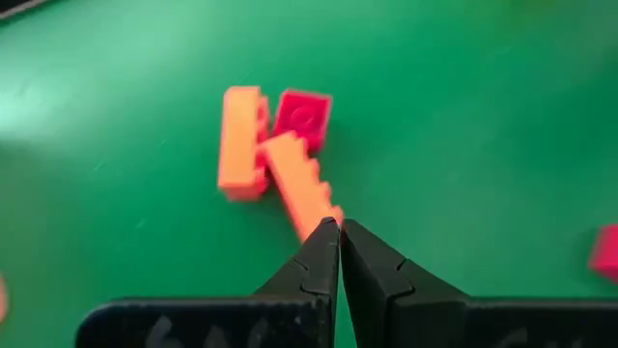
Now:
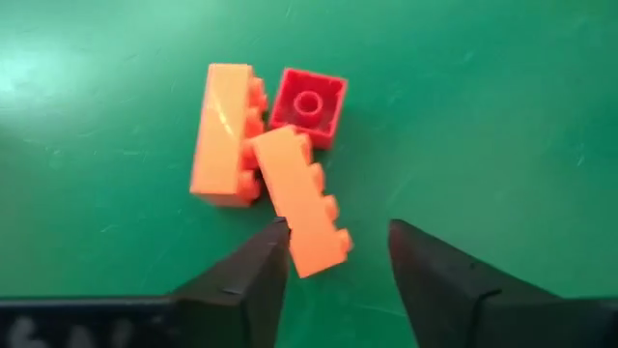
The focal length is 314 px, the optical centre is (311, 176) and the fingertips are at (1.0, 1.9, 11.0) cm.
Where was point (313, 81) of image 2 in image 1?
[305, 99]
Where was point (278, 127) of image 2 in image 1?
[282, 132]
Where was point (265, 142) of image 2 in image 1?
[274, 144]
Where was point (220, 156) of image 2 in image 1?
[239, 157]
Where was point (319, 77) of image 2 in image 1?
[310, 97]
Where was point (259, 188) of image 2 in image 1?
[268, 183]
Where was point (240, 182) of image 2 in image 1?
[255, 177]
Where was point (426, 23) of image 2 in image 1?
[386, 54]
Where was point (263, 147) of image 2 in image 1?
[272, 148]
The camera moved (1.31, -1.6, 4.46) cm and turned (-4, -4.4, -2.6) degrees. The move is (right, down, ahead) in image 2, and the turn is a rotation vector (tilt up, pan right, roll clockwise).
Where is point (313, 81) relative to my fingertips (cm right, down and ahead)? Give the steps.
Match in image 1: (305, 99)
Lens distortion: small
Corrected for the turn = (305, 99) rotated by (4, 4.4, 2.6) degrees = (333, 75)
Shift in x = 333 − 313 = 20 px
Pixels from centre = 333 − 311 = 22 px
Depth = (focal length × move right − pixels from centre × move ahead) / shift = (314 × 1.31 − 22 × 4.46) / 20 = (411.34 − 98.12) / 20 = 313.22 / 20 = 15.7 cm
Right of the camera = (x − centre x) × depth / focal length = (313 − 311) × 15.7 / 314 = 0.1 cm
Down from the camera = (y − centre y) × depth / focal length = (81 − 176) × 15.7 / 314 = -4.8 cm
Offset = (right, down, depth) − fingertips = (0.1, -4.8, 15.7) − (1.0, 1.9, 11.0) = (-0.9, -6.7, 4.7) cm
Between the fingers? no
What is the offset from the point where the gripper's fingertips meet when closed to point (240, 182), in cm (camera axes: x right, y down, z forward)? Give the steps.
Match in image 1: (255, 177)
Lens distortion: small
Corrected for the turn = (255, 177) rotated by (4, 4.4, 2.6) degrees = (280, 153)
Shift in x = 280 − 240 = 40 px
Pixels from centre = 280 − 311 = -31 px
Depth = (focal length × move right − pixels from centre × move ahead) / shift = (314 × 1.31 − (-31) × 4.46) / 40 = (411.34 − (-138.26)) / 40 = 549.6 / 40 = 13.7 cm
Right of the camera = (x − centre x) × depth / focal length = (240 − 311) × 13.7 / 314 = -3.1 cm
Down from the camera = (y − centre y) × depth / focal length = (182 − 176) × 13.7 / 314 = 0.3 cm
Offset = (right, down, depth) − fingertips = (-3.1, 0.3, 13.7) − (1.0, 1.9, 11.0) = (-4.1, -1.6, 2.7) cm
Between the fingers? no
